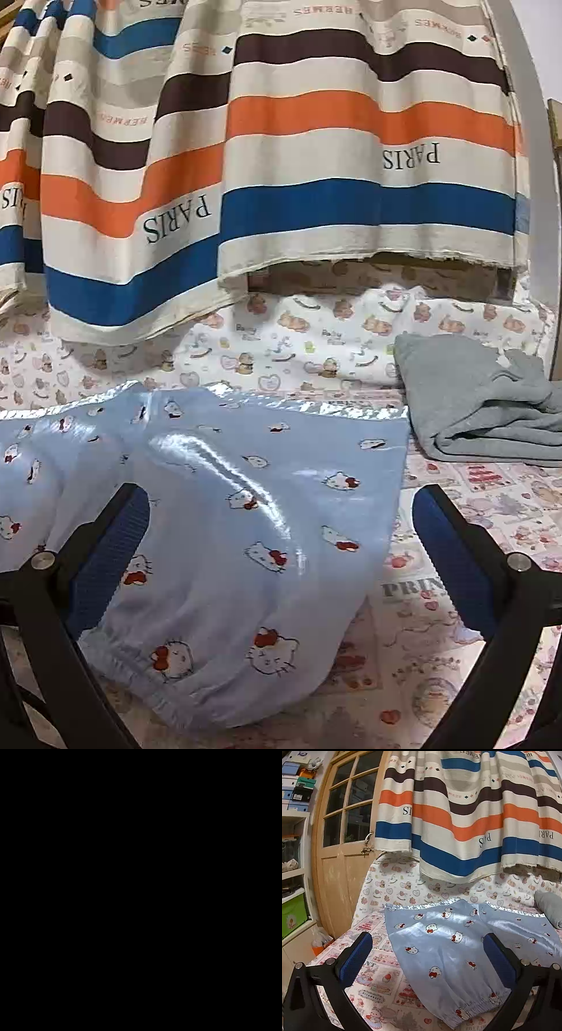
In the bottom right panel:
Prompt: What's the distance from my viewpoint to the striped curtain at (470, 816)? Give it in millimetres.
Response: Roughly 425 mm

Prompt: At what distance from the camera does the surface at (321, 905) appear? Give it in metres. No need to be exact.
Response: Roughly 0.97 m

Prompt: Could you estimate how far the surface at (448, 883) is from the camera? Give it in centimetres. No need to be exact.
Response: Roughly 54 cm

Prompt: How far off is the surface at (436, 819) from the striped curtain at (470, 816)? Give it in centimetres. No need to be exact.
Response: Roughly 15 cm

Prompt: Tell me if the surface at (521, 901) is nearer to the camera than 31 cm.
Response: No

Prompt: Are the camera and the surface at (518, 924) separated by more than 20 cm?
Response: Yes

